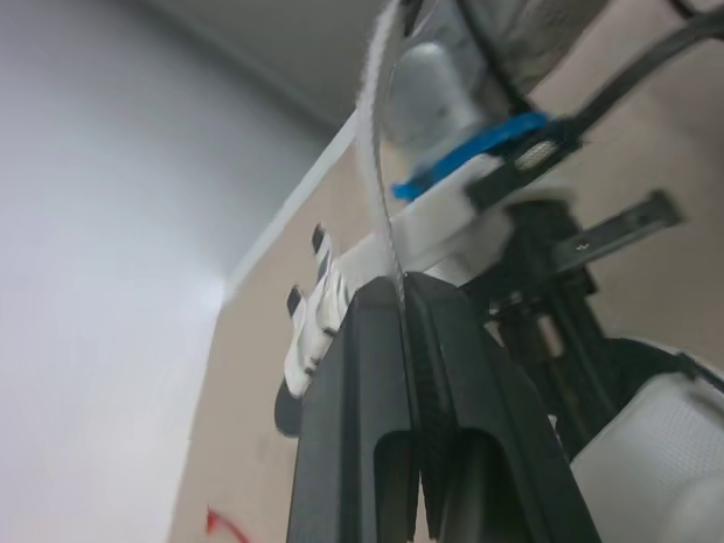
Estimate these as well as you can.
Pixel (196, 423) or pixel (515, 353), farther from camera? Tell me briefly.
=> Pixel (196, 423) is the more distant one.
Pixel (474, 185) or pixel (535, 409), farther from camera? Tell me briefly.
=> Pixel (474, 185) is the more distant one.
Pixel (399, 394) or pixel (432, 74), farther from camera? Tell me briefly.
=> Pixel (432, 74) is the more distant one.
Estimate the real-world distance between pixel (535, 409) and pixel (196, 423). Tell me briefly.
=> It comes to 651 mm.
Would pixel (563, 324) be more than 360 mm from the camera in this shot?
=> No
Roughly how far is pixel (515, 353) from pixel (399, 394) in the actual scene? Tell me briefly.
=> It comes to 113 mm.
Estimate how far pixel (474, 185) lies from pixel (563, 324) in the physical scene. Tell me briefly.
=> roughly 63 mm
